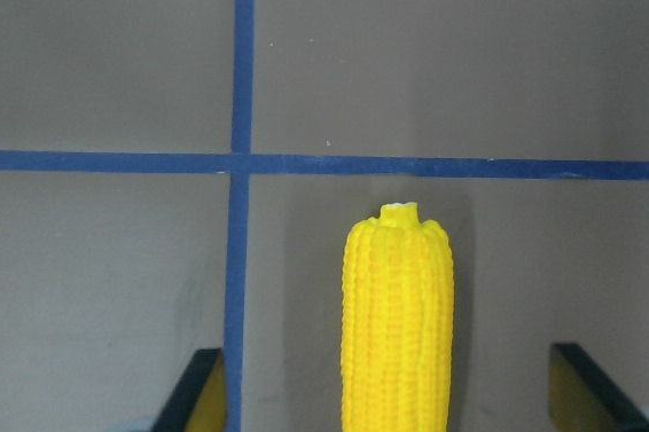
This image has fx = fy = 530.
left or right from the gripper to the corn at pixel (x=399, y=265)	Right
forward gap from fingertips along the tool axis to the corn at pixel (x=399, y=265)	7 centimetres
